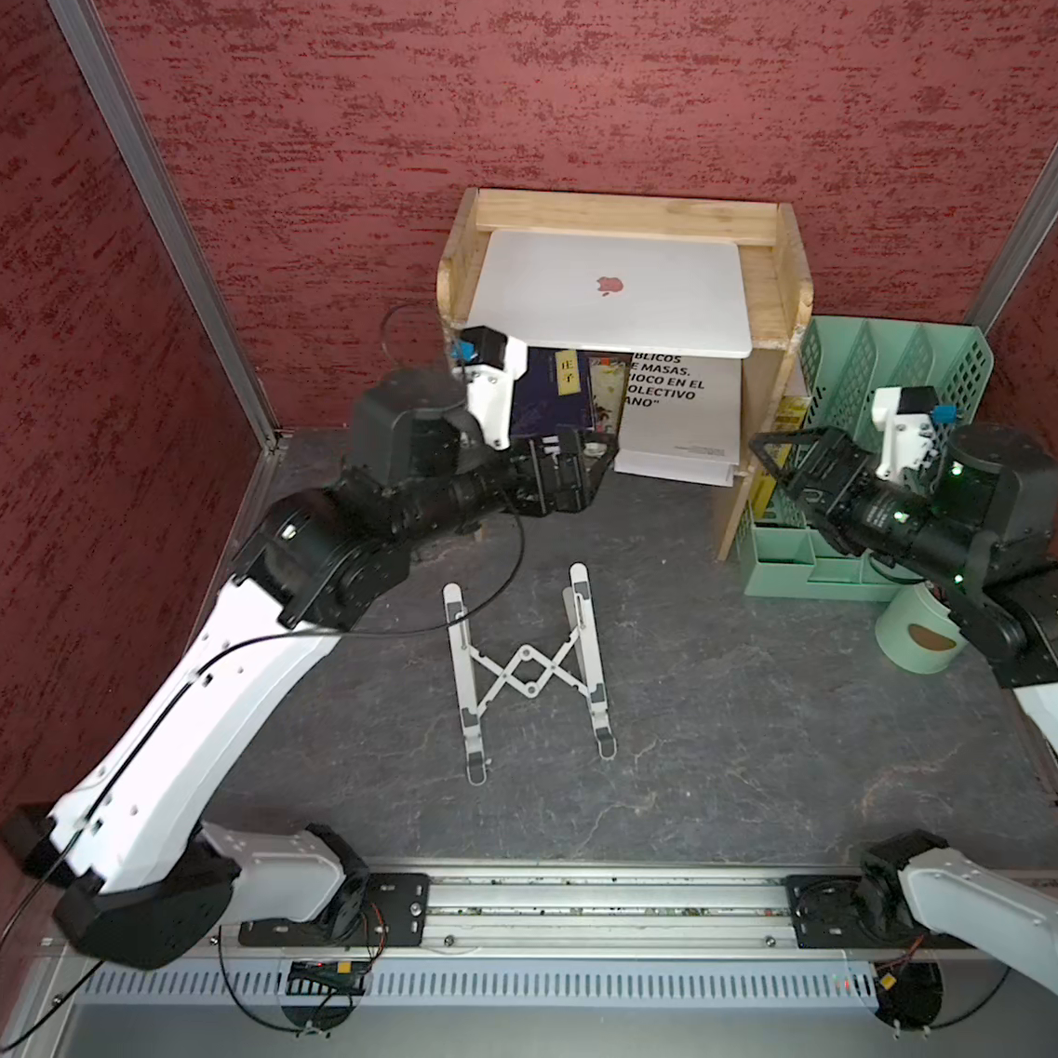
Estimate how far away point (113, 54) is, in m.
0.792
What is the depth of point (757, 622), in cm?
99.6
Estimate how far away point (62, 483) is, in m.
0.756
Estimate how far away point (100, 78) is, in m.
0.794
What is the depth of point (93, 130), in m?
0.808
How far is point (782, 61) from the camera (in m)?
0.797
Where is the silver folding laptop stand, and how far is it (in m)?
(529, 670), 0.880 m
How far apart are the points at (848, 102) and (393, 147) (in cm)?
57.4
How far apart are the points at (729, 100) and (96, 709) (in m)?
1.071
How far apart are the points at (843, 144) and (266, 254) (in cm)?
81.7
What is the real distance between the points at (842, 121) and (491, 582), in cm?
78.2
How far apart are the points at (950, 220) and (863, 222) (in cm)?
12.3
